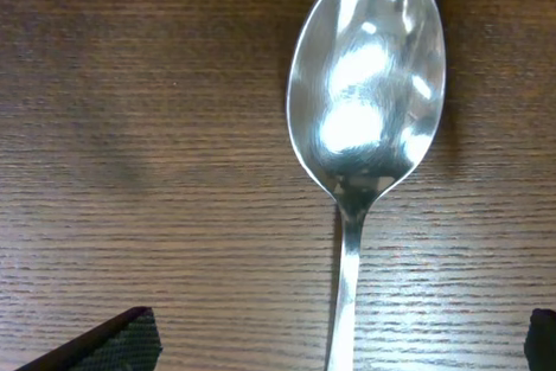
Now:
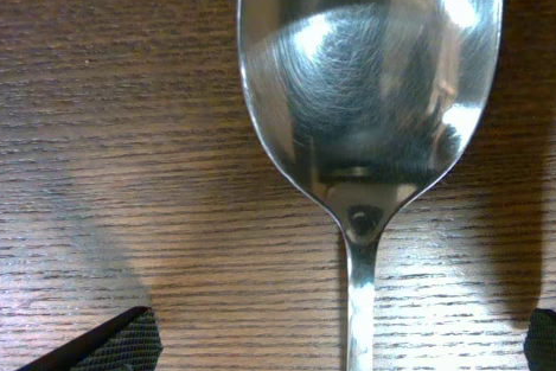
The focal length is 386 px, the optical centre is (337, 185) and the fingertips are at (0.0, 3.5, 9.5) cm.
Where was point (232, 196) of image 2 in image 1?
[263, 182]
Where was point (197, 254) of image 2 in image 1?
[232, 225]
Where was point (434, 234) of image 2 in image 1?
[402, 216]
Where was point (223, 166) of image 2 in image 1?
[259, 160]
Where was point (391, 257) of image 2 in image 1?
[372, 232]
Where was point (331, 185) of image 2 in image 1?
[335, 174]
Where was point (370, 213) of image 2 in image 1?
[360, 196]
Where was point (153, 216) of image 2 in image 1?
[202, 194]
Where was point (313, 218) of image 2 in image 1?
[319, 201]
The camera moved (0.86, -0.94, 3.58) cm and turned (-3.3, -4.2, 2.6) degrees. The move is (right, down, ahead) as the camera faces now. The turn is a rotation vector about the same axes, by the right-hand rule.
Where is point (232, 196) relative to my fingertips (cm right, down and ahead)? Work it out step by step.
Same point in image 1: (263, 182)
Lens distortion: small
Corrected for the turn = (263, 182) rotated by (3.3, 4.2, -2.6) degrees = (291, 163)
Shift in x = 291 - 232 = 59 px
Pixels from centre = 291 - 337 = -46 px
Depth = (focal length × move right - pixels from centre × move ahead) / shift = (386 × 0.86 - (-46) × 3.58) / 59 = (331.96 - (-164.68)) / 59 = 496.64 / 59 = 8.4 cm
Right of the camera = (x - centre x) × depth / focal length = (232 - 337) × 8.4 / 386 = -2.3 cm
Down from the camera = (y - centre y) × depth / focal length = (196 - 185) × 8.4 / 386 = 0.2 cm
Offset = (right, down, depth) - fingertips = (-2.3, 0.2, 8.4) - (0.0, 3.5, 9.5) = (-2.3, -3.3, -1.1) cm
Between the fingers? no
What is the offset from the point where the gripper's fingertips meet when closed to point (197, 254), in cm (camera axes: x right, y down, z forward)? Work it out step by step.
Same point in image 1: (232, 225)
Lens distortion: small
Corrected for the turn = (232, 225) rotated by (3.3, 4.2, -2.6) degrees = (264, 206)
Shift in x = 264 - 197 = 67 px
Pixels from centre = 264 - 337 = -73 px
Depth = (focal length × move right - pixels from centre × move ahead) / shift = (386 × 0.86 - (-73) × 3.58) / 67 = (331.96 - (-261.34)) / 67 = 593.3 / 67 = 8.9 cm
Right of the camera = (x - centre x) × depth / focal length = (197 - 337) × 8.9 / 386 = -3.2 cm
Down from the camera = (y - centre y) × depth / focal length = (254 - 185) × 8.9 / 386 = 1.6 cm
Offset = (right, down, depth) - fingertips = (-3.2, 1.6, 8.9) - (0.0, 3.5, 9.5) = (-3.2, -1.9, -0.6) cm
Between the fingers? no
